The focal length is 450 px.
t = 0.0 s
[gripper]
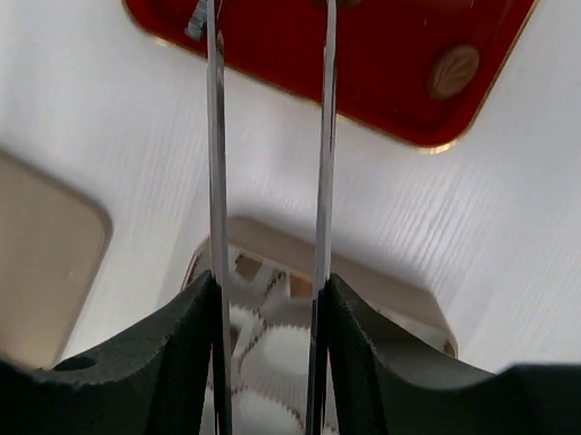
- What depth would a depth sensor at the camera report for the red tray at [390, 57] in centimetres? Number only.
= 29
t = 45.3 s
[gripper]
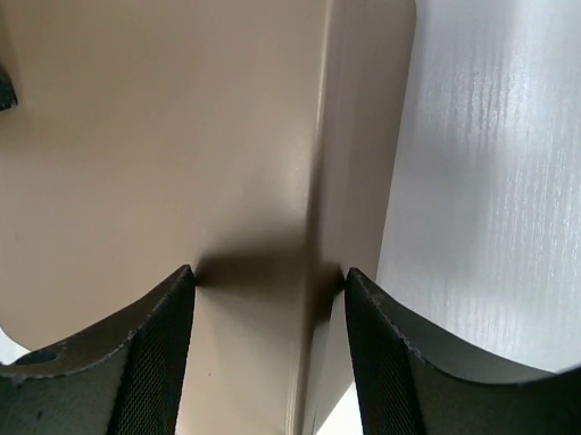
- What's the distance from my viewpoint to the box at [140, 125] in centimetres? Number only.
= 14
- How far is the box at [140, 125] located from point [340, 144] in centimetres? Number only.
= 7
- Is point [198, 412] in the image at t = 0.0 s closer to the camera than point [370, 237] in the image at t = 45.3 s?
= yes
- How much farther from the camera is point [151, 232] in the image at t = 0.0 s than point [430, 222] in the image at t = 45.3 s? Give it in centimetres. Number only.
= 17
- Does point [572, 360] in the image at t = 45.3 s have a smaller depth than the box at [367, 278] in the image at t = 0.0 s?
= yes
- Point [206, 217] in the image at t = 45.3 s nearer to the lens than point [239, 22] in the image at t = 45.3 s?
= no
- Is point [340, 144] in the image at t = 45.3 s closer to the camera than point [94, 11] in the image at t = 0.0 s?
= yes
